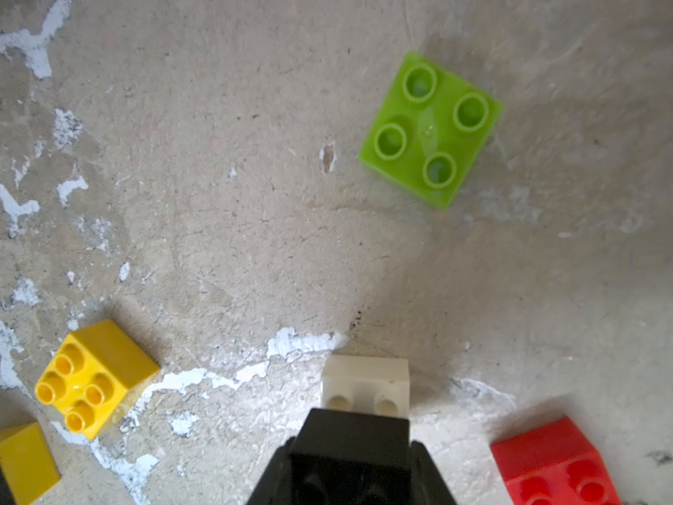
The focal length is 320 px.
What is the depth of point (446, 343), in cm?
12.4
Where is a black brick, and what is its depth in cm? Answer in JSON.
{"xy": [350, 494], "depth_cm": 7.9}
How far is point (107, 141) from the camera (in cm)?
13.0
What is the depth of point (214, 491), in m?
0.153
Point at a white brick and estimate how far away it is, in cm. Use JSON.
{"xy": [365, 383], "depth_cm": 11.1}
